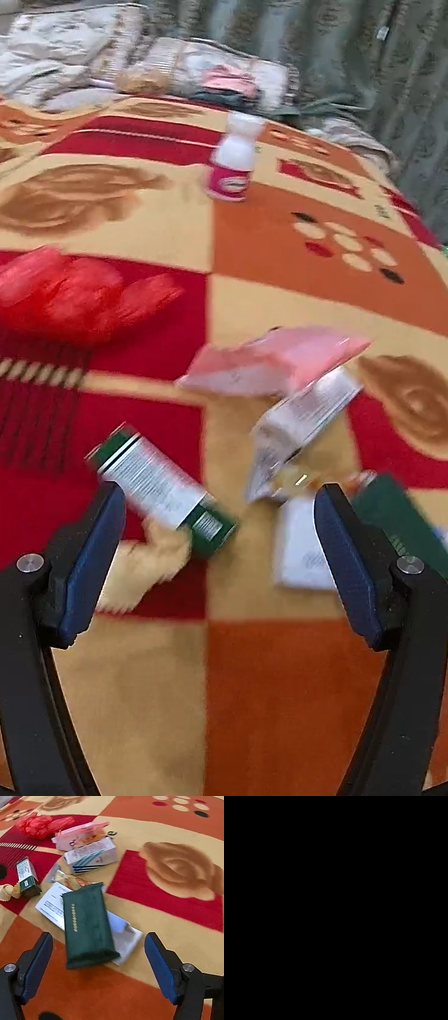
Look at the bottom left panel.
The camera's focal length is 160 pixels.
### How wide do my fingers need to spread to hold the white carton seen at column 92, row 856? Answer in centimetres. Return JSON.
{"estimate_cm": 3.4}

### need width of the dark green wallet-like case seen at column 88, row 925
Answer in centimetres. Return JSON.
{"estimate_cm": 4.4}

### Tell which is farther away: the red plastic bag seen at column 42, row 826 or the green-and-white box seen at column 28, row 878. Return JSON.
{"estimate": "red plastic bag"}

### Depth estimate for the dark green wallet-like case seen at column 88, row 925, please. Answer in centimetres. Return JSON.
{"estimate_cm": 15.0}

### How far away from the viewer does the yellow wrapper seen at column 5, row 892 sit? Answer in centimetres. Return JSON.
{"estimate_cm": 21.5}

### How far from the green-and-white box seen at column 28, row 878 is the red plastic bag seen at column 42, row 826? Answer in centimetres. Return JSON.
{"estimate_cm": 12.8}

